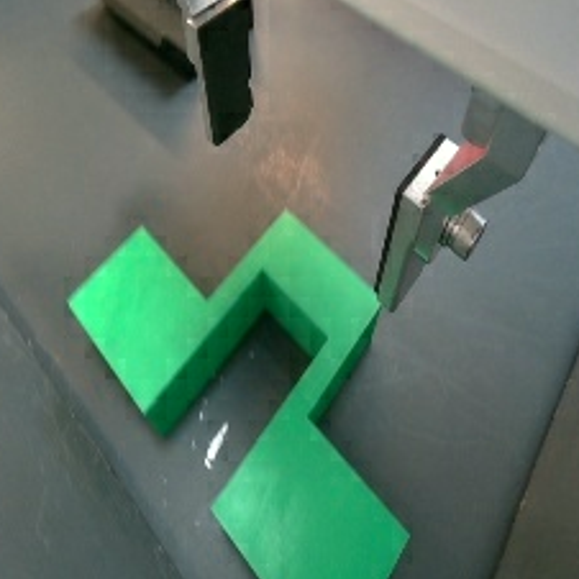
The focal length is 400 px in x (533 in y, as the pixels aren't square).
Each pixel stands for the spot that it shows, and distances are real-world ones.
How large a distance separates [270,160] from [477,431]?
0.168m

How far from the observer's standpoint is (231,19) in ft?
0.495

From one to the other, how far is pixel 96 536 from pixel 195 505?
0.137ft

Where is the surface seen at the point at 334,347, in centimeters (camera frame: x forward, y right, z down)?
(17.7, 2.0, 1.9)

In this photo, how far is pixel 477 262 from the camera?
229 mm

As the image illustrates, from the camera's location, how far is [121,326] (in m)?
0.180

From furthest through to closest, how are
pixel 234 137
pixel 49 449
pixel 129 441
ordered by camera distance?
pixel 234 137 > pixel 129 441 > pixel 49 449

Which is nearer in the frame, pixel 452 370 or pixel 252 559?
pixel 252 559

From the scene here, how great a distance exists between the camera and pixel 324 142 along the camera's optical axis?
266 mm

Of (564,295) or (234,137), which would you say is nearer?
(564,295)

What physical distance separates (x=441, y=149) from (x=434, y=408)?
0.115m

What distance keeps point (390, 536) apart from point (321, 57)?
0.252 m

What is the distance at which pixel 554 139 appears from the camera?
266 mm

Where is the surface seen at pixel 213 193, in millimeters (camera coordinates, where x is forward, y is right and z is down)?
(249, -47, -45)

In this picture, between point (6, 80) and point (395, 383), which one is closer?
point (395, 383)

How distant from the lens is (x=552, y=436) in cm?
18.2

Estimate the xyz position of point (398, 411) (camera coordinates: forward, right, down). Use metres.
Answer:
(0.196, 0.053, 0.044)

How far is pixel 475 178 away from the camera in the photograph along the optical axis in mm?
96

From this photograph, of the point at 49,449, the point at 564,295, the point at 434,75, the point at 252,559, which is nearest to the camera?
the point at 252,559

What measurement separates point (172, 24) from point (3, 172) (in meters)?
0.147

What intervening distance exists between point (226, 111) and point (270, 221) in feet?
0.254

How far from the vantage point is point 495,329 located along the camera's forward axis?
213mm

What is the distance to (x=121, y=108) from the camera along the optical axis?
28.0 cm
